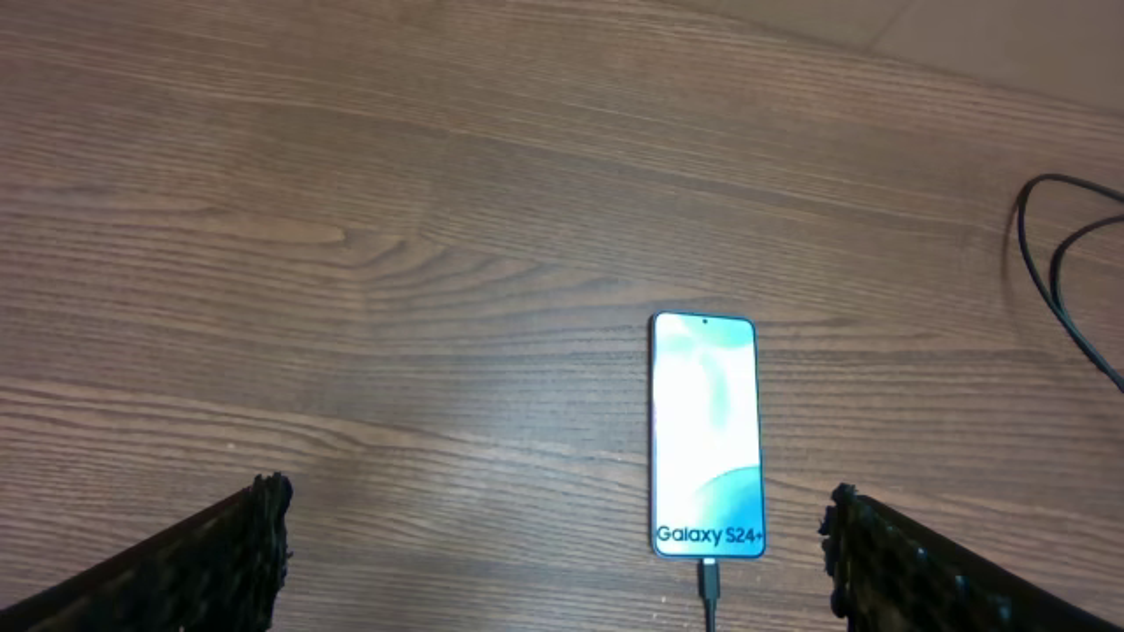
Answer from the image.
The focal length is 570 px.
Edge to edge, the phone at (708, 480) spans 73 mm.
The span of the phone at (708, 480) along its longest direction is 155 mm.
The range from the camera to the phone at (708, 480) is 365 mm.
